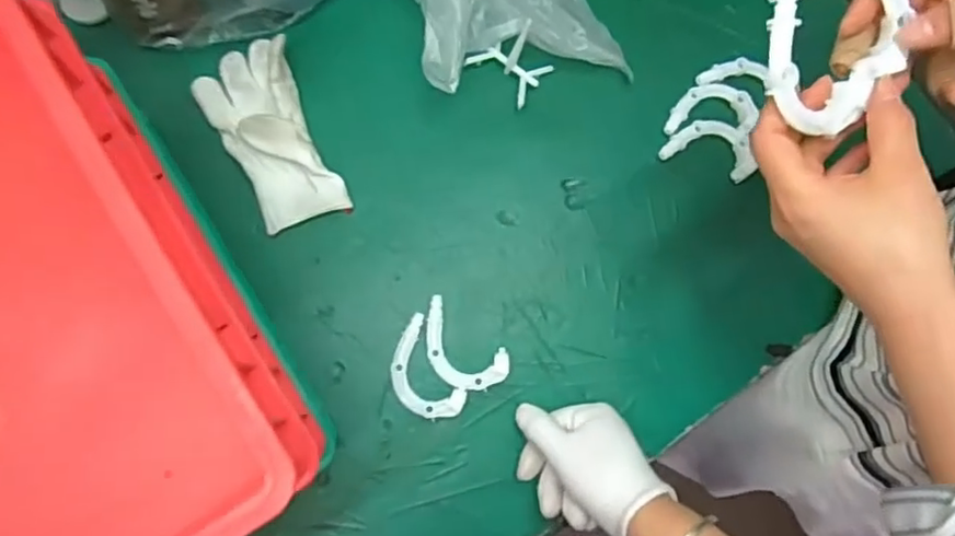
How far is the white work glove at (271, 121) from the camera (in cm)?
55.7
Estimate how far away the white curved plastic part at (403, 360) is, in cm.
54.7
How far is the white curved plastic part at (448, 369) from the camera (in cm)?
55.0
